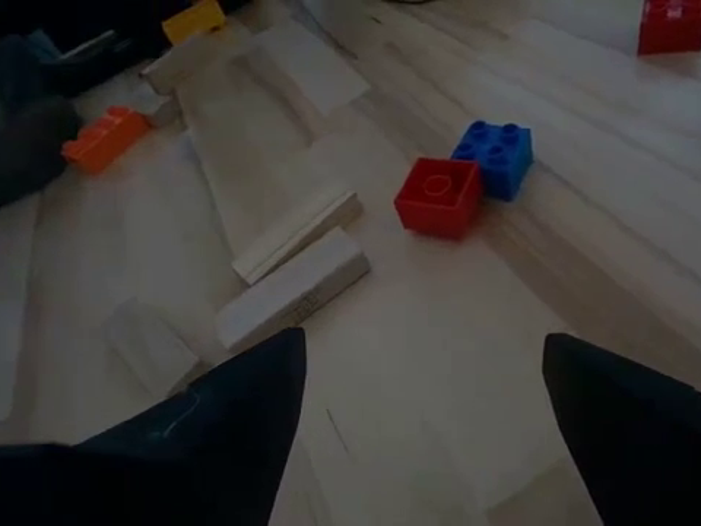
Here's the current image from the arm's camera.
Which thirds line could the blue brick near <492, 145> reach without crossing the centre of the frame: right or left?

right

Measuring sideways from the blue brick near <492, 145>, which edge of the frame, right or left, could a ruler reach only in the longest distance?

left

